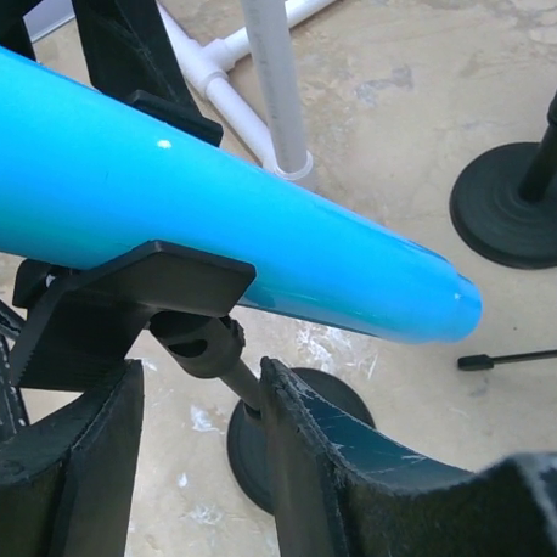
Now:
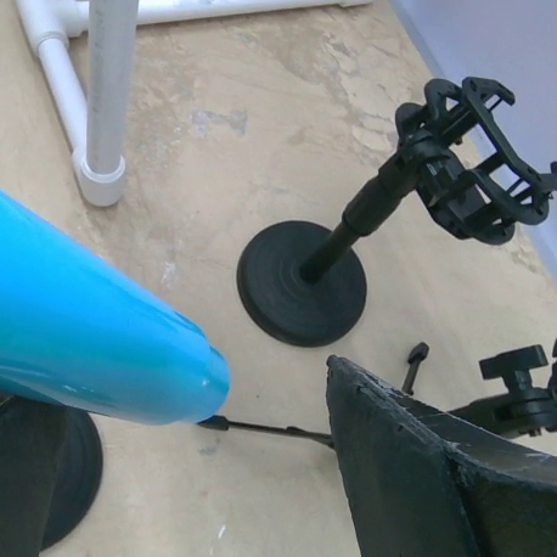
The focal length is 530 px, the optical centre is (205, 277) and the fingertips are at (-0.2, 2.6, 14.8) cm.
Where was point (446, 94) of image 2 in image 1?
out of view
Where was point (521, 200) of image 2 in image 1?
out of view
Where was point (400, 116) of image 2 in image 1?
out of view
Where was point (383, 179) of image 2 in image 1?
out of view
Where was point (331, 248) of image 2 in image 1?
[546, 158]
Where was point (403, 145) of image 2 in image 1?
out of view
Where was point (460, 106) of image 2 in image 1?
out of view
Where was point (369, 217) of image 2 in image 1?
out of view
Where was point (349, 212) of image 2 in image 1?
[554, 111]
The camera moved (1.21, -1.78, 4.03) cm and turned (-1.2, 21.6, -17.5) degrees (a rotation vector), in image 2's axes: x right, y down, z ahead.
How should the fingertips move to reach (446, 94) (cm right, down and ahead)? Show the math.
Same point in image 1: out of view, so can't triangulate
Estimated depth ≈ 31.4 cm
Right of the camera = (x - centre x) × depth / focal length = (446 - 205) × 31.4 / 530 = 14.3 cm
Down from the camera = (y - centre y) × depth / focal length = (94 - 277) × 31.4 / 530 = -10.8 cm
Offset = (right, down, depth) - fingertips = (14.3, -10.8, 31.4) - (-0.2, 2.6, 14.8) = (14.5, -13.4, 16.6) cm
Would closing now pinch that exact spot? no
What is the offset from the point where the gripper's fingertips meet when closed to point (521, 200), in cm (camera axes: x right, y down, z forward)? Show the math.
Same point in image 1: out of view, so can't triangulate
Estimated depth ≈ 29.7 cm
Right of the camera ≈ 17.9 cm
Down from the camera ≈ -4.4 cm
Offset = (right, down, depth) - fingertips = (17.9, -4.4, 29.7) - (-0.2, 2.6, 14.8) = (18.1, -7.0, 14.9) cm
Would closing now pinch that exact spot? no
